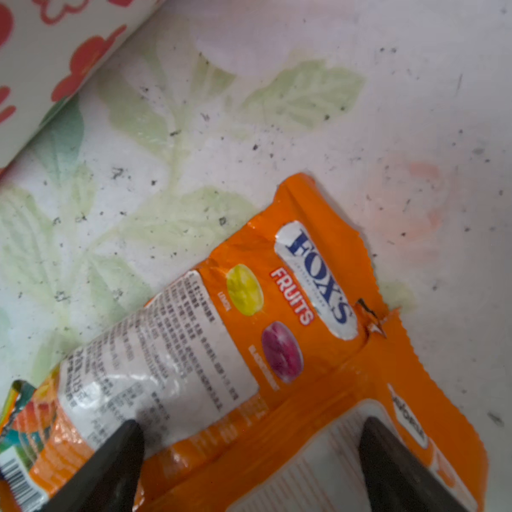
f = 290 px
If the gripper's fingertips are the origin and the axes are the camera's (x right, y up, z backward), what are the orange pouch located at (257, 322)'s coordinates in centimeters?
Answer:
0.3, 3.4, -0.1
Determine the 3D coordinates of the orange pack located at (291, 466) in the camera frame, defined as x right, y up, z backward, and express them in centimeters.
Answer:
1.2, -5.3, -8.4
